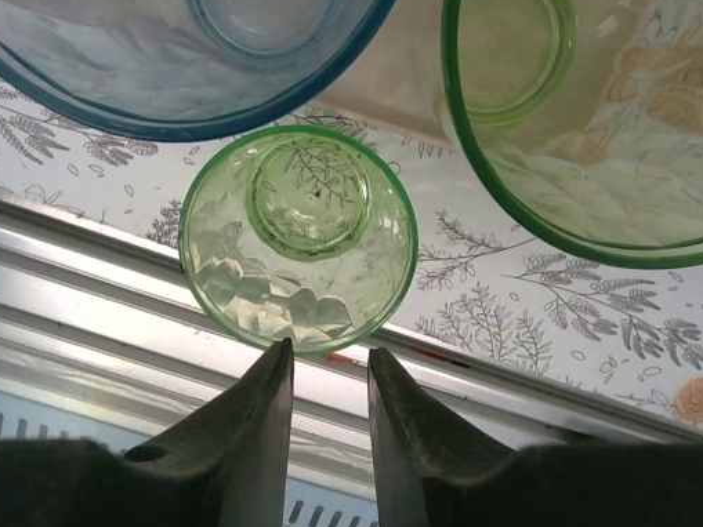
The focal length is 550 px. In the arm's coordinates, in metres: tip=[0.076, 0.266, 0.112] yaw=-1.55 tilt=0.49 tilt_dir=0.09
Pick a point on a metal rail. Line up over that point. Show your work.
Metal rail: at (58, 277)
Spot straight below the gripper: (335, 318)
Offset right in the image ≈ -0.134 m
Offset up in the image ≈ -0.016 m, after correcting for the viewing angle (in raw pixels, the point is above the landing spot)
Image right, in the arm's axes = (cos(yaw), sin(yaw)) = (cos(-1.55), sin(-1.55)) = (0.021, -1.000)
Image up, in the arm's axes = (-sin(yaw), cos(yaw)) = (1.000, 0.021)
Move = offset right · image right + offset up · image up = -0.134 · (0.021, -1.000) + (-0.016) · (1.000, 0.021) = (-0.019, 0.134) m
Goal = tip + move = (0.076, 0.266) + (-0.019, 0.134) = (0.057, 0.400) m
Length of the move = √((-0.019)² + 0.134²) = 0.135 m
Already lined up (within 0.02 m)? 0.135 ≥ 0.02, so no
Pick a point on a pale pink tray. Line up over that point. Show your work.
Pale pink tray: at (403, 71)
Spot straight below the gripper: (335, 318)
Offset right in the image ≈ 0.025 m
Offset up in the image ≈ 0.075 m
Image right, in the arm's axes = (cos(yaw), sin(yaw)) = (cos(-1.55), sin(-1.55)) = (0.021, -1.000)
Image up, in the arm's axes = (-sin(yaw), cos(yaw)) = (1.000, 0.021)
Move = offset right · image right + offset up · image up = 0.025 · (0.021, -1.000) + 0.075 · (1.000, 0.021) = (0.076, -0.023) m
Goal = tip + move = (0.076, 0.266) + (0.076, -0.023) = (0.152, 0.243) m
Length of the move = √(0.076² + (-0.023)²) = 0.079 m
Already lined up (within 0.02 m)? 0.079 ≥ 0.02, so no
